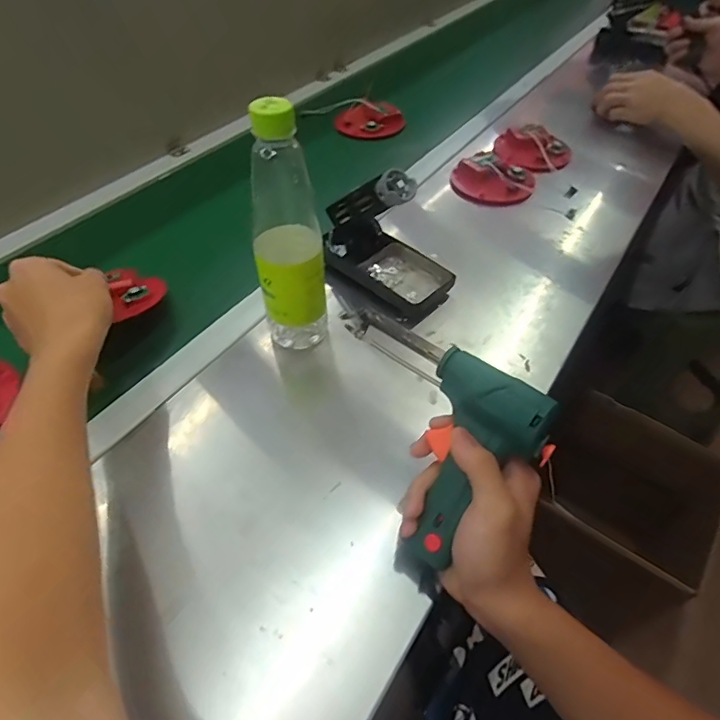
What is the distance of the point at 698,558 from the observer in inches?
38.32

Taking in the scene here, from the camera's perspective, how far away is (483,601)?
320 mm

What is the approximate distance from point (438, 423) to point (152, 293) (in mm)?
350

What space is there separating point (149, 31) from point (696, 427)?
65.83 inches

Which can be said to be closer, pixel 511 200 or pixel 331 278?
pixel 331 278

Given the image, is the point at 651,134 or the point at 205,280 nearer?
the point at 205,280

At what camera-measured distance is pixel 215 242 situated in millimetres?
559

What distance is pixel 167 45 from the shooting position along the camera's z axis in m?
1.010

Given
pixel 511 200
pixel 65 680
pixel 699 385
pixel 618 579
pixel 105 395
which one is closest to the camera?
pixel 65 680

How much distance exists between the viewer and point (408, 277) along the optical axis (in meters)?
0.574

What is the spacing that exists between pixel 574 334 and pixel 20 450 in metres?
0.504

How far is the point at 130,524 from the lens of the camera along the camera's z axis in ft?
1.483

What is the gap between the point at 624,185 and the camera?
86.5 centimetres

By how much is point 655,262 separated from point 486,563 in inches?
33.38

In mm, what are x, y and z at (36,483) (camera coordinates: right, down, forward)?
(-187, 71, 276)

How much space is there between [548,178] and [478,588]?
640 mm

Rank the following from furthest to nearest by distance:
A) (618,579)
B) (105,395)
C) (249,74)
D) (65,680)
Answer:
(249,74) → (618,579) → (105,395) → (65,680)

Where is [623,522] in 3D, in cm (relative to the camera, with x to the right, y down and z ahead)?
(57.6, 35.5, 104.7)

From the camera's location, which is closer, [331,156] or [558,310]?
[558,310]

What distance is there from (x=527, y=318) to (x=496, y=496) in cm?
29.2

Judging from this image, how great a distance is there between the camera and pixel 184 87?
107.1cm

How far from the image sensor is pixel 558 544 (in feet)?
3.047

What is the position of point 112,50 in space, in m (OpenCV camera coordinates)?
(-0.528, -0.659, 1.019)
